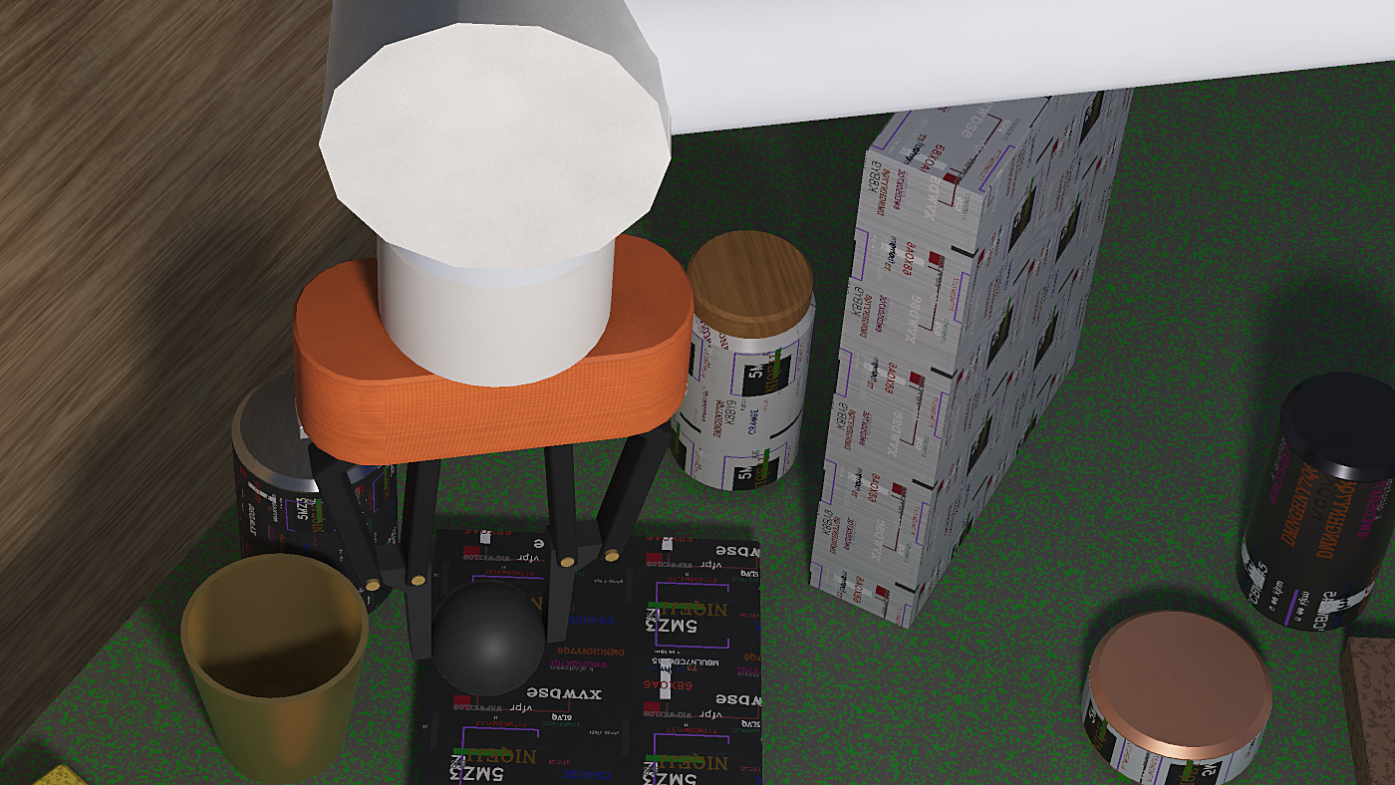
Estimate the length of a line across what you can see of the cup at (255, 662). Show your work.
True size ≈ 7.9 cm
Opposite edges: (183, 646), (356, 685)
Size in pixels = √((356 - 183)² + (685 - 646)²) = 177 px
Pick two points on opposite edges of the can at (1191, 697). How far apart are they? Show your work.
True size ≈ 8.7 cm
Opposite edges: (1082, 697), (1271, 697)
Size in pixels = 1271 - 1082 = 189 px
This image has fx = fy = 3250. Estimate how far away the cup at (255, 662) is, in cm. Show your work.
Depth = focal length × true size / size in pixels = 3250 × 7.9 / 177 = 145.1 cm
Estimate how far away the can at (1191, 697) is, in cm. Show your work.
Depth = focal length × true size / size in pixels = 3250 × 8.7 / 189 = 149.6 cm
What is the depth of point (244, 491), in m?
1.472
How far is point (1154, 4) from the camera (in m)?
0.847
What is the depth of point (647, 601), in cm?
152.3
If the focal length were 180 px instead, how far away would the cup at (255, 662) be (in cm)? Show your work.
Depth = focal length × true size / size in pixels = 180 × 7.9 / 177 = 8.0 cm
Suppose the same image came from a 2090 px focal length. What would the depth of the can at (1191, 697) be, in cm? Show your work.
Depth = focal length × true size / size in pixels = 2090 × 8.7 / 189 = 96.2 cm
